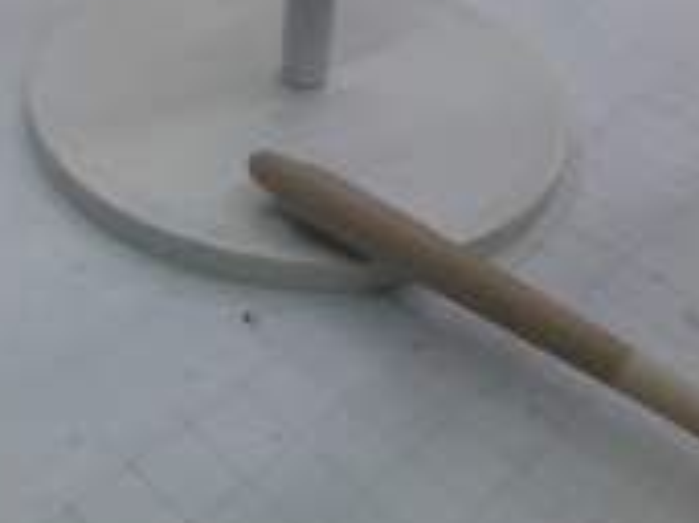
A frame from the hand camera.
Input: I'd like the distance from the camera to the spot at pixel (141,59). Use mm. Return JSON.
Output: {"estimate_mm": 345}
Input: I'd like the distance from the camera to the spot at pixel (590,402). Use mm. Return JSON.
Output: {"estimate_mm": 265}
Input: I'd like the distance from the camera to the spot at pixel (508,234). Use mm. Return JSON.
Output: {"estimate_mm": 308}
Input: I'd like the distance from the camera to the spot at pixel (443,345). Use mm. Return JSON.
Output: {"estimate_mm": 274}
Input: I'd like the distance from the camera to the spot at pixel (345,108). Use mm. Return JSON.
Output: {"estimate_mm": 339}
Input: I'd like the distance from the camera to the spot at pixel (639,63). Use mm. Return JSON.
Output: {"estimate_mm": 415}
